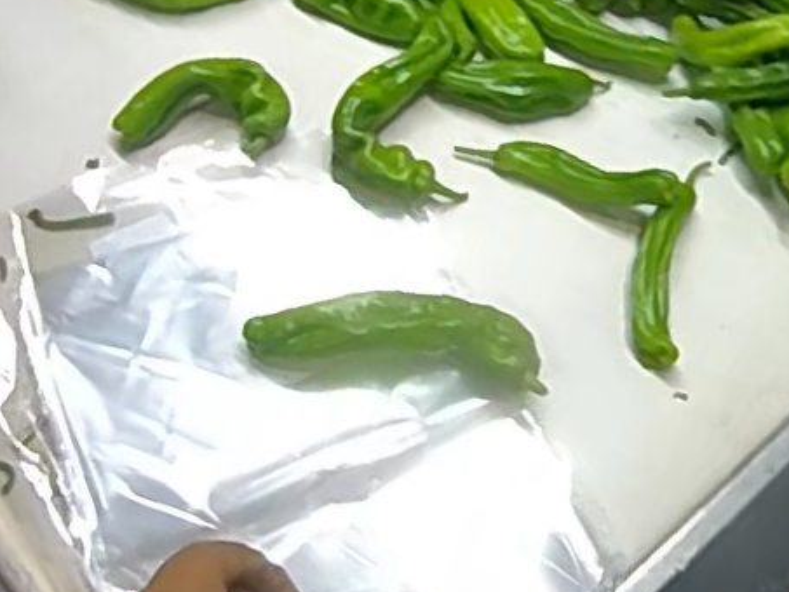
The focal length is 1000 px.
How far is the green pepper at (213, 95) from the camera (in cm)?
76.7
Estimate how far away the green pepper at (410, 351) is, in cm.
67.3
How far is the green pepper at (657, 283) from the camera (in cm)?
72.5
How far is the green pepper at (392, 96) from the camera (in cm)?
76.5
